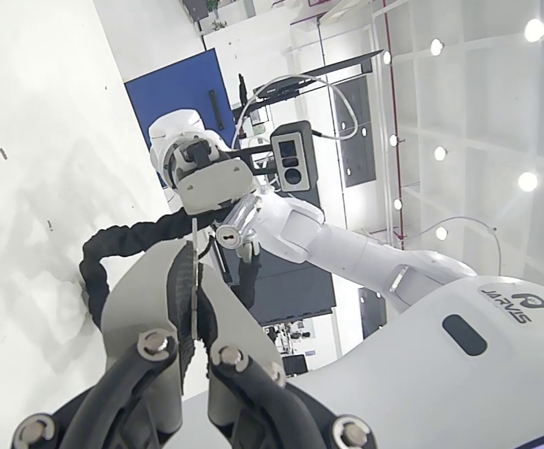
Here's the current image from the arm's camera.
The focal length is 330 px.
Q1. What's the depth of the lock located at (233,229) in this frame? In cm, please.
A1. 22.0 cm

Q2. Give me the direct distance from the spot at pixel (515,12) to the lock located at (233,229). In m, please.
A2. 4.898 m

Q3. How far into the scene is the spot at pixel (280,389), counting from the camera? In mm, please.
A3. 79 mm

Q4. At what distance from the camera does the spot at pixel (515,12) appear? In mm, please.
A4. 3883 mm

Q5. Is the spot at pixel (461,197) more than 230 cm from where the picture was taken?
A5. Yes

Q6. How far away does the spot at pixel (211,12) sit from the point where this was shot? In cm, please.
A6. 650.0 cm

